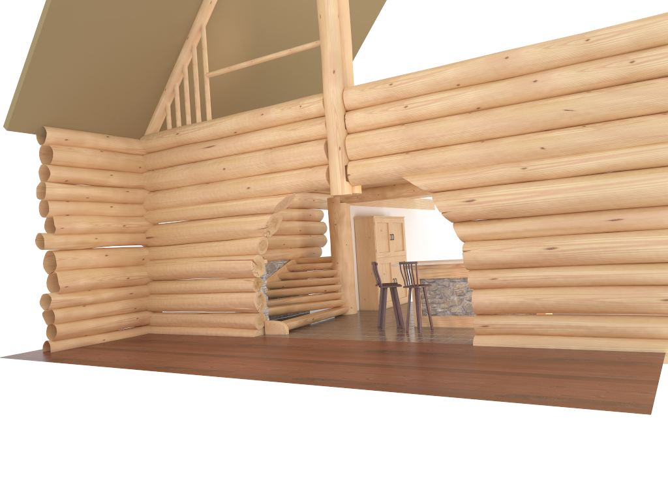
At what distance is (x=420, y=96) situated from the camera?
9566mm

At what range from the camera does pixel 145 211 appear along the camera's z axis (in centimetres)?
1316

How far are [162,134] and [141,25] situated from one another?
2.31 m

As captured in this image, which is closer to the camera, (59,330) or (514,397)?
(514,397)

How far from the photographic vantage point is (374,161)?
32.7ft

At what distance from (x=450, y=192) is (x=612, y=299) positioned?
9.35 feet

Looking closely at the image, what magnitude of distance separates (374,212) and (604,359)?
919 cm

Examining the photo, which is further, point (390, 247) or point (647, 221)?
point (390, 247)

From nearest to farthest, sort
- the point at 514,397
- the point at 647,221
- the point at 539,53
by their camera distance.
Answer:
the point at 514,397
the point at 647,221
the point at 539,53

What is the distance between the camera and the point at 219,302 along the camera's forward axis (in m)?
11.9

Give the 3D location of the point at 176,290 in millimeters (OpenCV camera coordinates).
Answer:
(-3443, 877, 12643)

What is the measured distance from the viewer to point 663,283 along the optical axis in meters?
7.75

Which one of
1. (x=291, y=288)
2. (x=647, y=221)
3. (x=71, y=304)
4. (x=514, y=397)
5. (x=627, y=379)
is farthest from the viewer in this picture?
(x=291, y=288)

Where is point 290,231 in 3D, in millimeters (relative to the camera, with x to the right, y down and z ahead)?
(-1102, -489, 14693)

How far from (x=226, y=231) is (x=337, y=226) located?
10.8 ft

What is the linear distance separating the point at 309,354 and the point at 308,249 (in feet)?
20.8

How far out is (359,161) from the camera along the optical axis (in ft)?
33.4

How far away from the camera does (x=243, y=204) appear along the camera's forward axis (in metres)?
11.5

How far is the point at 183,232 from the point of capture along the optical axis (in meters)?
12.5

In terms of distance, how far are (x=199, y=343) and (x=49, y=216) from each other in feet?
12.7

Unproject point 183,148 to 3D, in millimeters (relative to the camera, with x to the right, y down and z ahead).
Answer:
(-3239, -2199, 12461)

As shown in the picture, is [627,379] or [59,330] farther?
[59,330]

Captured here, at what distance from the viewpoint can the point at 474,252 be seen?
9019 mm
